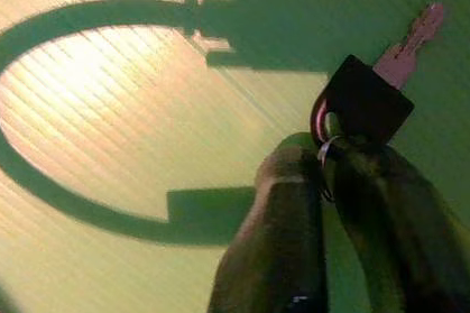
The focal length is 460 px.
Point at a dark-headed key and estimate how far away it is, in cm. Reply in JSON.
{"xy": [370, 107], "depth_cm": 11.0}
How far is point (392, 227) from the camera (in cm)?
6.7
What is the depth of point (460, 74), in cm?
11.2
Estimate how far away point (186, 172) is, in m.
0.110
